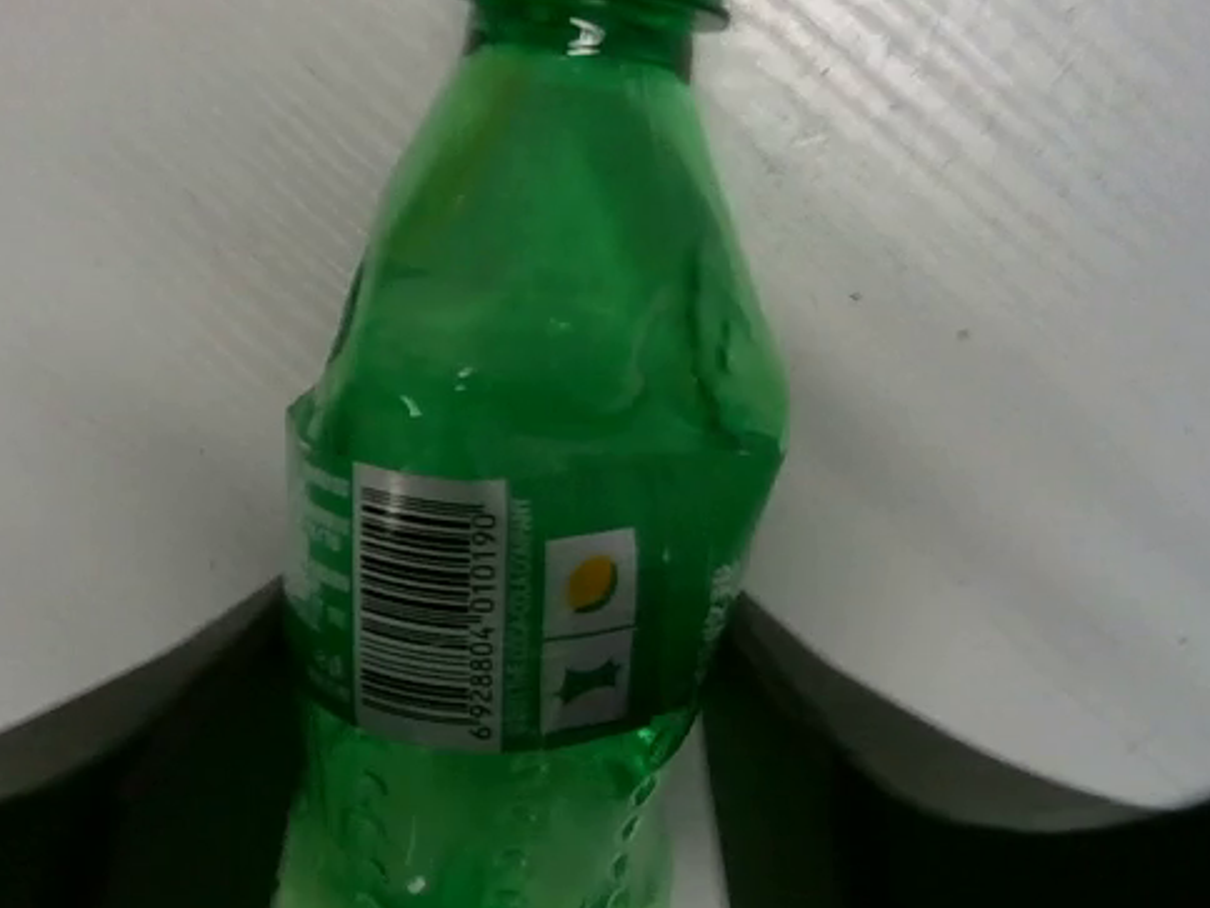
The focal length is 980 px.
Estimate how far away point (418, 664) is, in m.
0.108
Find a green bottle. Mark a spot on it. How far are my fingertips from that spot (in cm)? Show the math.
Where the fingertips would meet: pixel (509, 599), depth ≈ 14.9 cm
Green bottle: pixel (531, 326), depth ≈ 10.0 cm
Forward = object depth - fingertip depth = 10.0 - 14.9 = -4.9 cm
Right of the fingertips ≈ 0.4 cm
Down from the fingertips ≈ -3.3 cm
Straight-line distance = √(forward² + right² + down²) = √((-4.9)² + 0.4² + (-3.3)²) = 5.9 cm
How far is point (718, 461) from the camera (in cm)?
10.9
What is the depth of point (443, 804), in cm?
11.6
